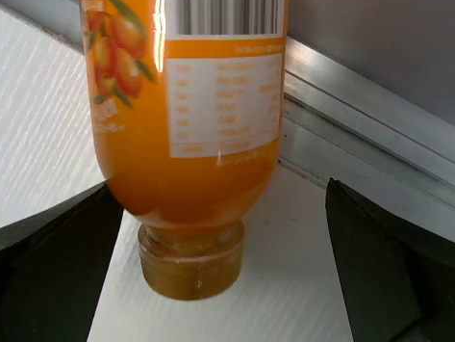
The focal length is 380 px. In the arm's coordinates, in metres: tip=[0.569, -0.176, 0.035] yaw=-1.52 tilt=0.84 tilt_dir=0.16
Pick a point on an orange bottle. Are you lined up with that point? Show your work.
Orange bottle: at (184, 7)
Where the gripper would land if lowered vertically: (224, 189)
Gap right in the picture ≈ -0.001 m
Gap up in the picture ≈ 0.054 m
Picture right, in the arm's axes = (cos(yaw), sin(yaw)) = (cos(-1.52), sin(-1.52)) = (0.051, -0.999)
Picture up, in the arm's axes = (-sin(yaw), cos(yaw)) = (0.999, 0.051)
Move = gap right · picture right + gap up · picture up = -0.001 · (0.051, -0.999) + 0.054 · (0.999, 0.051) = (0.054, 0.004) m
Goal = tip + move = (0.569, -0.176) + (0.054, 0.004) = (0.623, -0.172) m
Distance to move = √(0.054² + 0.004²) = 0.054 m
Lined up (within 0.02 m)? 0.054 ≥ 0.02, so no
